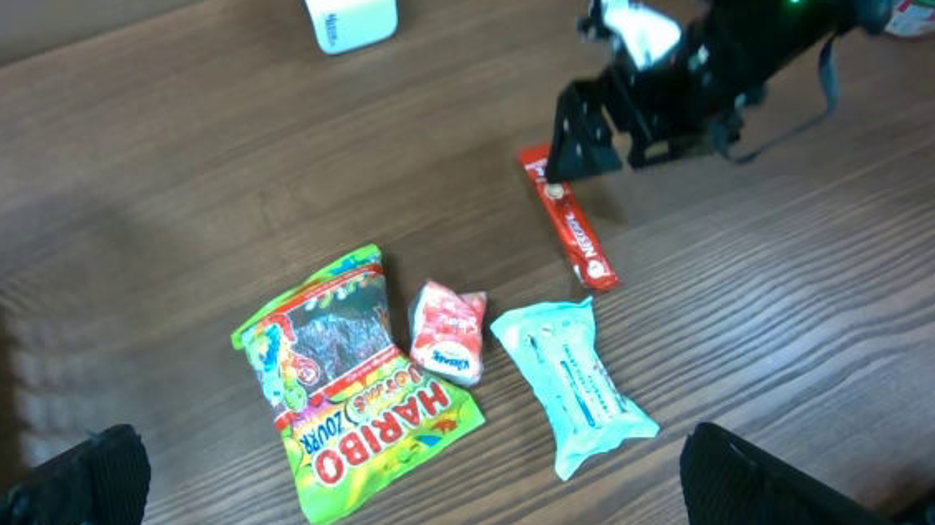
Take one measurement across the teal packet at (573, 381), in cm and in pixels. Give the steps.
True size ≈ 11.6 cm
Edge pixels: (536, 305), (608, 451)
Size in the image = sqrt((608 - 536)^2 + (451 - 305)^2) = 163 px
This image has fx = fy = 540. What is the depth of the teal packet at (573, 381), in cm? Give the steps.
Depth = focal length * true size / size in the image = 540 * 11.6 / 163 = 38.4 cm
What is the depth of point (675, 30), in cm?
36.9
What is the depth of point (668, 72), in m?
0.34
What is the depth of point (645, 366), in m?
0.42
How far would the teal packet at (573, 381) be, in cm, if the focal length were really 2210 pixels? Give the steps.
Depth = focal length * true size / size in the image = 2210 * 11.6 / 163 = 157.3 cm
